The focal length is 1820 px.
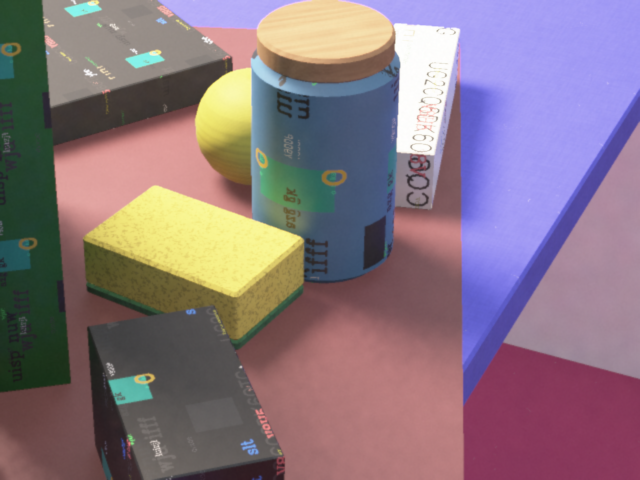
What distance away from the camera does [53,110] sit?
1.16 metres

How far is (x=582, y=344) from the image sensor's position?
2.05 meters

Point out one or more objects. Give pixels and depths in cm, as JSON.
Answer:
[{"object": "sponge", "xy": [194, 262], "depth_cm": 99.4}, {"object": "jar", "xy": [327, 133], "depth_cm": 98.5}]

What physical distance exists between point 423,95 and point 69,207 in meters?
0.23

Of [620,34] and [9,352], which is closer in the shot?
[9,352]

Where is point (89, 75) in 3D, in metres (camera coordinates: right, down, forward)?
(-0.151, -0.107, 1.192)

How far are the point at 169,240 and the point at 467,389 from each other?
0.18 metres

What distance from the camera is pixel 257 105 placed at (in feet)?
3.29

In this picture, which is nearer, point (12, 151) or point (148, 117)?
point (12, 151)

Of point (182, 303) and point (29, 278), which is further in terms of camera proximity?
point (182, 303)

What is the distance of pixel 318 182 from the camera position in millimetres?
1002

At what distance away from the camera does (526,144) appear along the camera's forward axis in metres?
1.18

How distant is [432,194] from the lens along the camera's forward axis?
1109 millimetres

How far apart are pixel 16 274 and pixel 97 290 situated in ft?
0.37

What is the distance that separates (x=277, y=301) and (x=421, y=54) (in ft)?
0.86

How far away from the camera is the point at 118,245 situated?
100.7 centimetres

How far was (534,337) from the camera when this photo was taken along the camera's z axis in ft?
6.82

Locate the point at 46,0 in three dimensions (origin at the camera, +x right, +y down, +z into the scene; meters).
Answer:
(-0.193, -0.169, 1.286)
